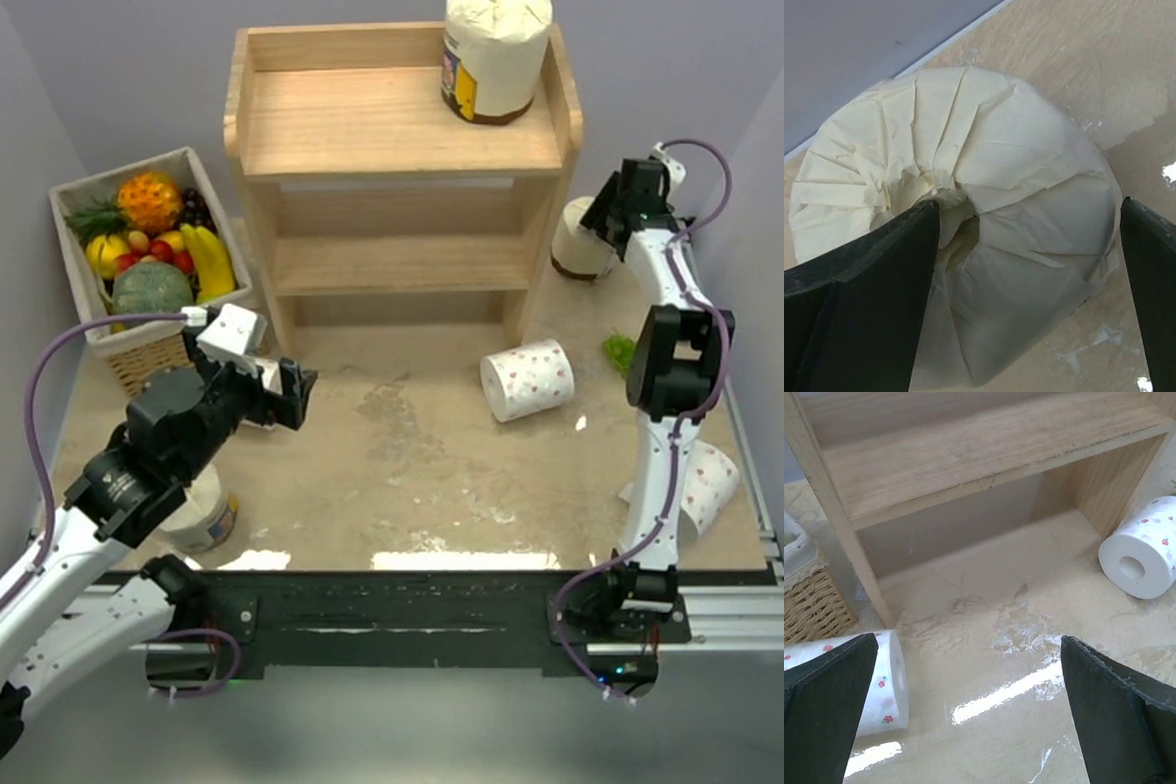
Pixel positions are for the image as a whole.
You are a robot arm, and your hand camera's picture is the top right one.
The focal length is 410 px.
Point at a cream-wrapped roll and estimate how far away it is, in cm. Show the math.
Location: (964, 145)
Endpoints: (853, 100), (1055, 323)
Apparent span = √((1055 − 853)² + (323 − 100)²) = 301 px
True span ≈ 10.1 cm
Depth = focal length × true span ÷ apparent span = 410 × 10.1 ÷ 301 = 13.8 cm
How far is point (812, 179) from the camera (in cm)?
14.1
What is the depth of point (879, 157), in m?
0.134
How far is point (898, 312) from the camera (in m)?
0.106
